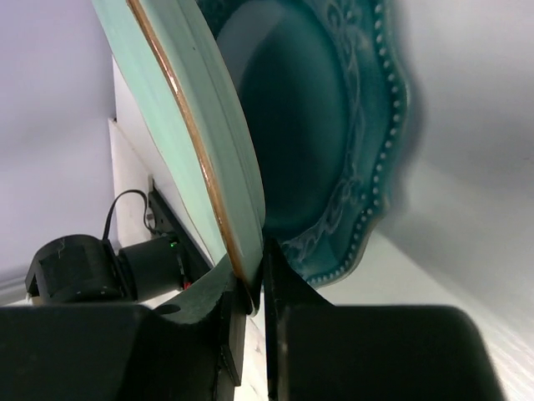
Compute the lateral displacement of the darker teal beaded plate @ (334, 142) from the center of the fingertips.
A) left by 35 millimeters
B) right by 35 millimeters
B) right by 35 millimeters
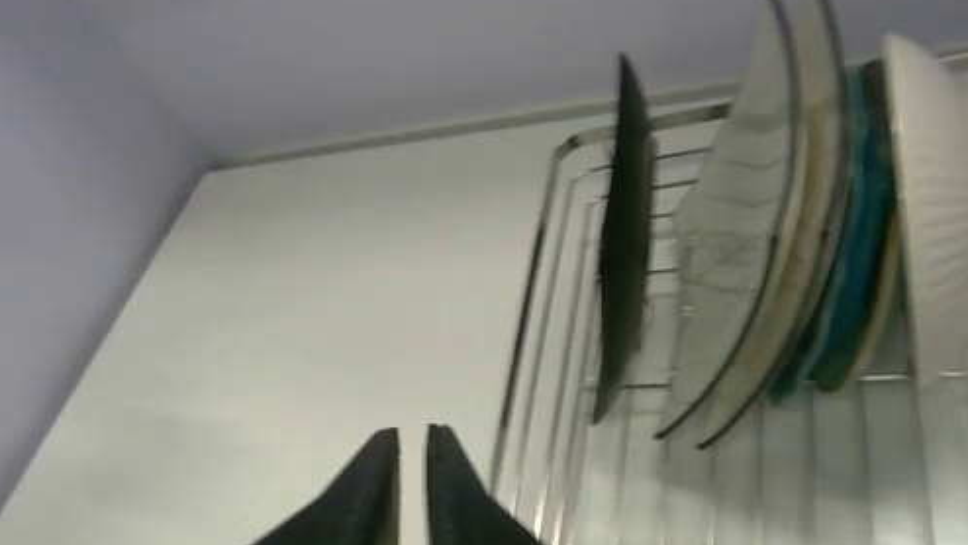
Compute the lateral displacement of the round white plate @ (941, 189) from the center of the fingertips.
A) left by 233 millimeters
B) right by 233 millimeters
B) right by 233 millimeters
